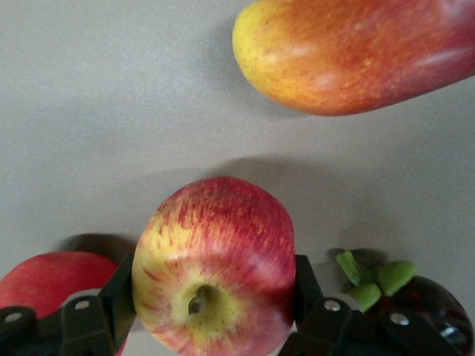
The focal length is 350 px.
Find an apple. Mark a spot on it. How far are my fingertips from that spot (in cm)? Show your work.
Where the fingertips would meet: pixel (216, 281), depth ≈ 16.4 cm
Apple: pixel (214, 266), depth ≈ 12.1 cm
Forward = object depth - fingertip depth = 12.1 - 16.4 = -4.3 cm
Right of the fingertips ≈ 0.2 cm
Down from the fingertips ≈ -2.2 cm
Total distance = √(forward² + right² + down²) = √((-4.3)² + 0.2² + (-2.2)²) = 4.8 cm
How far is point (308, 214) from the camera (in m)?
0.197
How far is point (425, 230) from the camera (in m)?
0.191
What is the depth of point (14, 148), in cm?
21.0
